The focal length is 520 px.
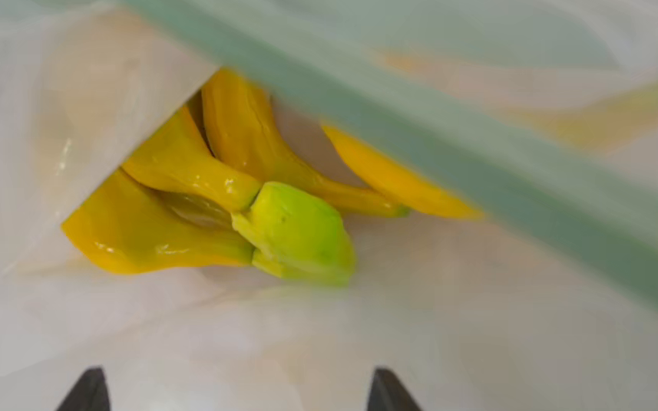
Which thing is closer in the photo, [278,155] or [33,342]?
[278,155]

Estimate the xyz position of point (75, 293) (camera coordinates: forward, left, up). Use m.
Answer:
(0.234, 0.119, -0.038)

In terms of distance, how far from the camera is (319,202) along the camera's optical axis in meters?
0.174

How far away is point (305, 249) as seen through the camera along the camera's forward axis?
0.558 feet

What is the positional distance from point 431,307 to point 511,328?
0.078 feet

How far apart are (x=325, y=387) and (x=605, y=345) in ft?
0.272

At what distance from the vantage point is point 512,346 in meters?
0.174

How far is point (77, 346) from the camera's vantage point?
22.4 cm

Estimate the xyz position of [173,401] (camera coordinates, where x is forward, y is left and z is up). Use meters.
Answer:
(0.202, 0.060, -0.068)

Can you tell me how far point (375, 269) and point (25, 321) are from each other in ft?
0.557

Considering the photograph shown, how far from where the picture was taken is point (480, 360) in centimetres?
17.5

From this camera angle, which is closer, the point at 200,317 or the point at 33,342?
the point at 200,317

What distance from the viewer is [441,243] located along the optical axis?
19.0 cm

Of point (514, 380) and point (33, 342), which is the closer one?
point (514, 380)

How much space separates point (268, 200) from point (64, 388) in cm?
13.1

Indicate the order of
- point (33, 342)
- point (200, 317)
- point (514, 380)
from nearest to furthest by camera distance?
point (514, 380), point (200, 317), point (33, 342)

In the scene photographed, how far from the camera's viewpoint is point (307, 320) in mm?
196

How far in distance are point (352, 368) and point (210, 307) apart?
0.060 metres

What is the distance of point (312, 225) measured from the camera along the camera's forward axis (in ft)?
0.557

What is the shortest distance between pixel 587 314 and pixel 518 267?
0.82 inches

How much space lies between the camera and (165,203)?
18.5 centimetres

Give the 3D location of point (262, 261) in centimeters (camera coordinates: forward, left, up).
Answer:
(18.9, 2.5, -1.8)

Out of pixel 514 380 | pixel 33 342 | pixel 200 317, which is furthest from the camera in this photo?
pixel 33 342
